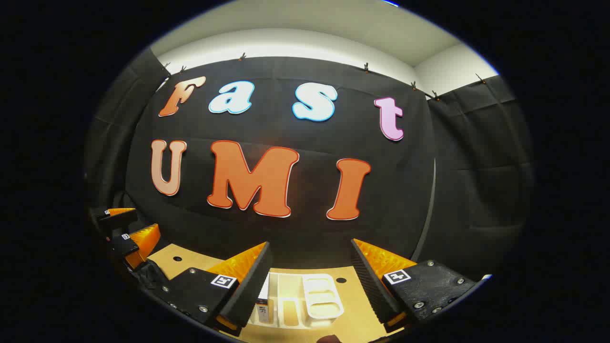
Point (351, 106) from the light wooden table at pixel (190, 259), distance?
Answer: 1.183 m
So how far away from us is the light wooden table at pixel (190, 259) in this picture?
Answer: 0.497 m
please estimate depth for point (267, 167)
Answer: 0.548 m
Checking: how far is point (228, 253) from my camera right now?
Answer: 0.584 m
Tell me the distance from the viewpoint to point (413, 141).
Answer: 0.677 m
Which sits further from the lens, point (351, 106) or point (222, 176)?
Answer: point (351, 106)
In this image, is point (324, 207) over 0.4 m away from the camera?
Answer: yep
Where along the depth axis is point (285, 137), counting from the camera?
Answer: 0.572 m
